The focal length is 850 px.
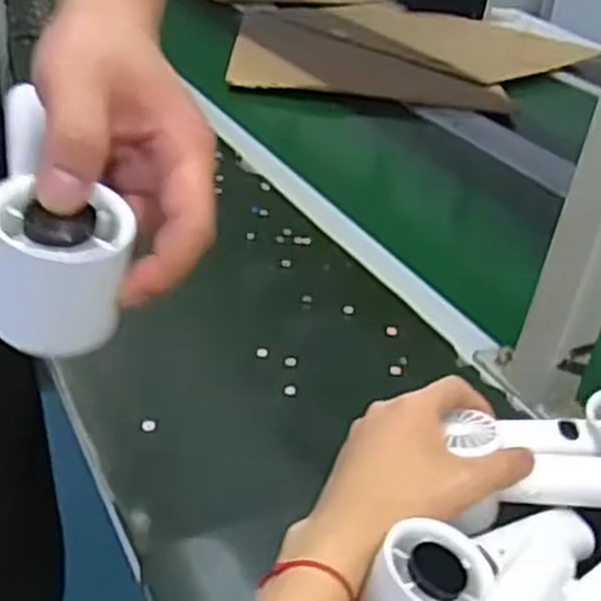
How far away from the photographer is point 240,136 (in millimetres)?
1029

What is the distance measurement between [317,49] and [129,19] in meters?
1.074

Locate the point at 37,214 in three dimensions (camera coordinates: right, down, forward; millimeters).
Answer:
(-108, -36, 349)

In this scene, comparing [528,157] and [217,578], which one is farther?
[528,157]

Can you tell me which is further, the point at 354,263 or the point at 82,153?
the point at 354,263

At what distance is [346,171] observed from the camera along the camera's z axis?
1911 mm

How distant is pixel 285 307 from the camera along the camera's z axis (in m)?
0.713

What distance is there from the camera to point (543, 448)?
527mm

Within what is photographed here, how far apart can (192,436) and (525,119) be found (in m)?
0.856

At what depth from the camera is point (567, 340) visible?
0.591 meters

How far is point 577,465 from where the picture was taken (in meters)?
0.505

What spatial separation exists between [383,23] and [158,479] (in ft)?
4.523

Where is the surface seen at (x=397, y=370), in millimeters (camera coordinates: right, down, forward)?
(74, 54, 651)

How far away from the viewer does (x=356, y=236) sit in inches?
33.29

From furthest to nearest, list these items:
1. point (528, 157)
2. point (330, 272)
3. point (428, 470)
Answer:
point (528, 157) > point (330, 272) > point (428, 470)

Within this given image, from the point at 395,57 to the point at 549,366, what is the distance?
0.920 metres

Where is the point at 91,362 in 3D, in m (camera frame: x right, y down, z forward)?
(-0.146, 0.044, 0.594)

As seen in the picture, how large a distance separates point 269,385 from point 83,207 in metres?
0.292

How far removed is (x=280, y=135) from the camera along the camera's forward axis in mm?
2108

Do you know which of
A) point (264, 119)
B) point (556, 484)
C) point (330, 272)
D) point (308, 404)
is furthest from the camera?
point (264, 119)

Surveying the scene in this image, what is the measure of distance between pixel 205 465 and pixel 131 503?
55 millimetres

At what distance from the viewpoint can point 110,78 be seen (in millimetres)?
359
